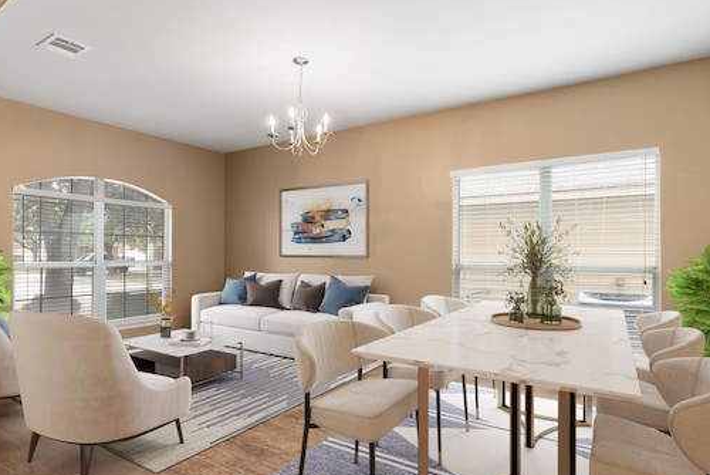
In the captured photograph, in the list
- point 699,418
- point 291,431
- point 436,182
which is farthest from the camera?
point 436,182

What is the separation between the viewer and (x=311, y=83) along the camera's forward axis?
4121 mm

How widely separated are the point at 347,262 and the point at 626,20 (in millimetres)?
3808

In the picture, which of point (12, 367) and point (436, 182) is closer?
point (12, 367)

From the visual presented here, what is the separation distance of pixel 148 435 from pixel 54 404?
0.75 m

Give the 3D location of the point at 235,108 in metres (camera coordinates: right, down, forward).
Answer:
(-1.37, -1.45, 4.80)

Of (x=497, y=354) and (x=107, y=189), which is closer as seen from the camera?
(x=497, y=354)

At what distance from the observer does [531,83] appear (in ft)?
13.7

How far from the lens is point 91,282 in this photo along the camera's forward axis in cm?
526

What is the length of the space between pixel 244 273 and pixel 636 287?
508 cm

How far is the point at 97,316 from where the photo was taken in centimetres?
530

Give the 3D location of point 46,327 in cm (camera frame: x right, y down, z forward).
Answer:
(-164, 48, 219)

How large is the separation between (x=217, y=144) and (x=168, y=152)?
72 centimetres

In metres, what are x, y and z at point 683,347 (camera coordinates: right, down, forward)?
(1.58, 0.53, 2.03)

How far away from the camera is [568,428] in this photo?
153 cm

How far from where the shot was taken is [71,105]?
15.4ft

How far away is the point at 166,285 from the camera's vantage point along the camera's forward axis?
19.8 ft

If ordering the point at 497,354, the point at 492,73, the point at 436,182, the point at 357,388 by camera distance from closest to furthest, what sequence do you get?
the point at 497,354, the point at 357,388, the point at 492,73, the point at 436,182

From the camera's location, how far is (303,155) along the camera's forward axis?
20.1ft

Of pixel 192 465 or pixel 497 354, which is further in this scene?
pixel 192 465

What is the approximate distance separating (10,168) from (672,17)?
6156mm

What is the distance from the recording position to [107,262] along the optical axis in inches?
212

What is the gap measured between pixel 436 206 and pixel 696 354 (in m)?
3.16
